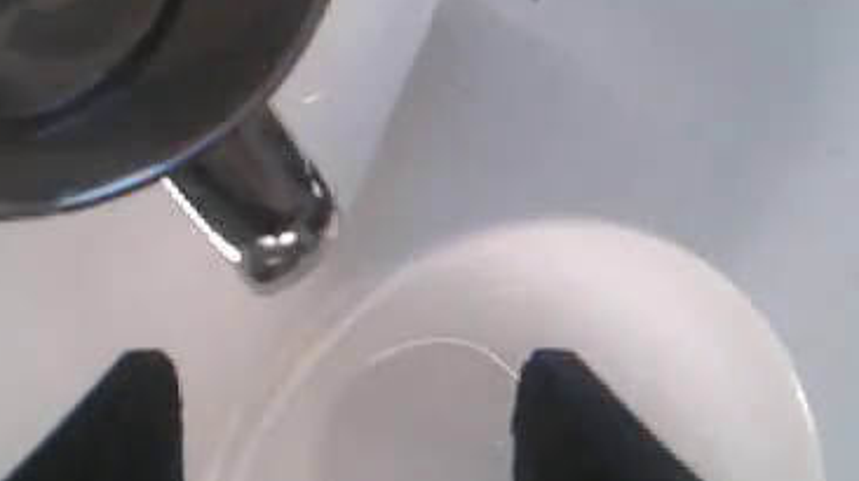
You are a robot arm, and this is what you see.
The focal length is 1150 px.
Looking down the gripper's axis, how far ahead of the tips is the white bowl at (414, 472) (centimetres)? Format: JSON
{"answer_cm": 9.9}
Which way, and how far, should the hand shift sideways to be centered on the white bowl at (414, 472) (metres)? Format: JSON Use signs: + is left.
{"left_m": -0.015}
